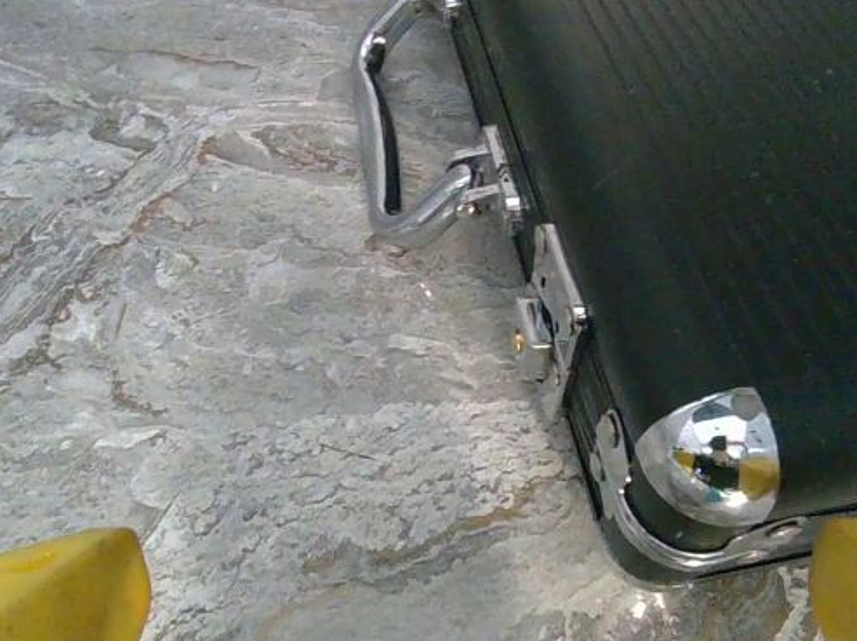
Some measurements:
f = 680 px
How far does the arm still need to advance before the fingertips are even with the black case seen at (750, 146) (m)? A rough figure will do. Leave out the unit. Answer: 0.06
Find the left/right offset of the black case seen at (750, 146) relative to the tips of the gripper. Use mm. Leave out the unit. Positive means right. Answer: 54
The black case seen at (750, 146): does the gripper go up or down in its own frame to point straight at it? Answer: up
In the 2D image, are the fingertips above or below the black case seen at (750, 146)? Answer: below
